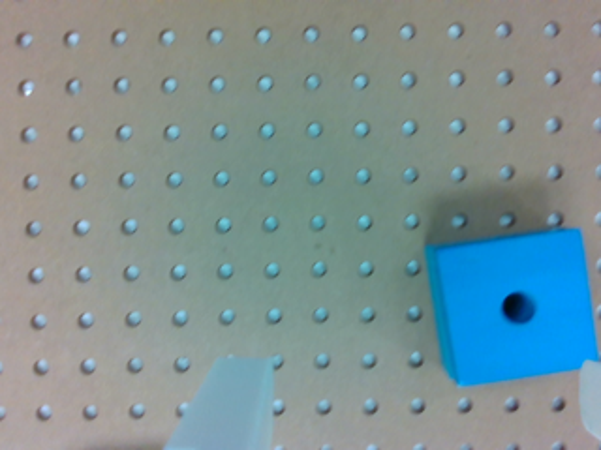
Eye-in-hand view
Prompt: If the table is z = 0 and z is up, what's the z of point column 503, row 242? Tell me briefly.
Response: It's 0.030 m up.

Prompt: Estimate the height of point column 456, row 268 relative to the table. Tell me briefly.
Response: It's 0.030 m up.

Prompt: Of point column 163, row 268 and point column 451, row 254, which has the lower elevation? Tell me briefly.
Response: It's point column 163, row 268.

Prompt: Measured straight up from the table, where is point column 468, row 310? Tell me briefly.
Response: It's 0.030 m up.

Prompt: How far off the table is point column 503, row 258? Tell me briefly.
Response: Its height is 0.030 m.

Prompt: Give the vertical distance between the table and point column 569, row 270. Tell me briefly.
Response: It's 0.030 m up.

